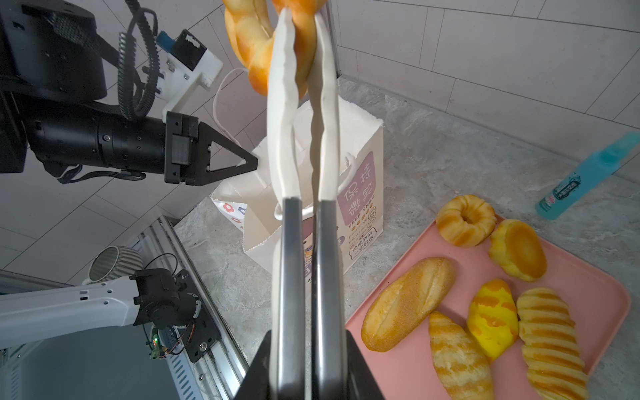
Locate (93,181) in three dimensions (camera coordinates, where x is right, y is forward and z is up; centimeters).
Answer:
(-51.1, 53.7, 7.9)

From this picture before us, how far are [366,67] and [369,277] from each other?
23.82 inches

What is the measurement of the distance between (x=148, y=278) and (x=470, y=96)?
2.564 ft

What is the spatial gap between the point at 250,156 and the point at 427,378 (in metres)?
0.413

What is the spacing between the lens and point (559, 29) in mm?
369

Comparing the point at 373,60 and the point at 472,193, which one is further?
the point at 373,60

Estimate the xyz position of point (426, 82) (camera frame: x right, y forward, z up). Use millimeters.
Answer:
(311, 588, 329)

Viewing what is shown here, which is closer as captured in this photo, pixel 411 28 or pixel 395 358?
pixel 395 358

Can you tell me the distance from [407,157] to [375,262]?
0.862 feet

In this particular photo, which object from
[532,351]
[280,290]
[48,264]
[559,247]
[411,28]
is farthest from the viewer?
[48,264]

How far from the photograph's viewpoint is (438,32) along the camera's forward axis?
49.7cm

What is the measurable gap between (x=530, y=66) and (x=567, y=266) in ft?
1.130

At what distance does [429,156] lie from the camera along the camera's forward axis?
1.753 feet

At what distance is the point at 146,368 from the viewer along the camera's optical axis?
0.483 metres

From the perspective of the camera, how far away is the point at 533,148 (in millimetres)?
477

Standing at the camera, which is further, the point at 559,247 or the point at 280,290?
the point at 559,247

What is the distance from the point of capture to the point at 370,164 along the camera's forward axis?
11.08 inches

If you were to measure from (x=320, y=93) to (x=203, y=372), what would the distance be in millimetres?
531

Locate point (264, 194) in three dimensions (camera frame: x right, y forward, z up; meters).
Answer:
(-0.066, 0.342, 0.031)

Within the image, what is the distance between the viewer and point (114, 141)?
0.221 meters

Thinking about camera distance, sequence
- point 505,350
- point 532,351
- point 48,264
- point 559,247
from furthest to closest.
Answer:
point 48,264
point 559,247
point 505,350
point 532,351

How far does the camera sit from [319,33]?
99 mm

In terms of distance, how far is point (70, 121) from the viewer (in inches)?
8.09
